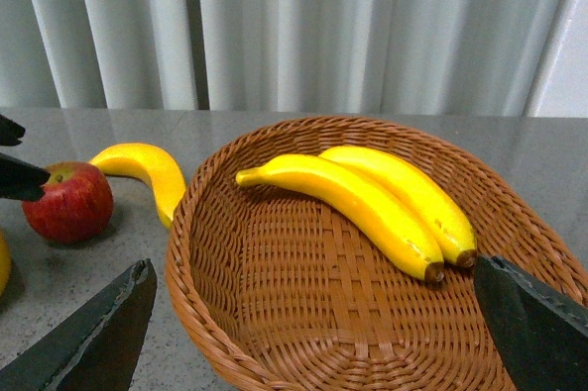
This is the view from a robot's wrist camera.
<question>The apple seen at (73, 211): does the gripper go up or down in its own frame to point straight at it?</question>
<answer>Down</answer>
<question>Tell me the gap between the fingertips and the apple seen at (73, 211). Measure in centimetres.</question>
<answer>28.4 cm</answer>
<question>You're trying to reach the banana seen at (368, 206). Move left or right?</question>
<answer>Right</answer>
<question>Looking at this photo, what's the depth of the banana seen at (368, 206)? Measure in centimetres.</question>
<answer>32.7 cm</answer>
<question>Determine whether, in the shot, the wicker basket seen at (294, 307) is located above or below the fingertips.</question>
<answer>Below</answer>
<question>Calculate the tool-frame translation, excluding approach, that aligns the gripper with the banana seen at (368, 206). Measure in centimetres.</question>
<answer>Right by 7.2 cm, down by 11.4 cm</answer>
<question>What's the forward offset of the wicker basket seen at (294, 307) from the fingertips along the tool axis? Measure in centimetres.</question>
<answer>11.8 cm</answer>
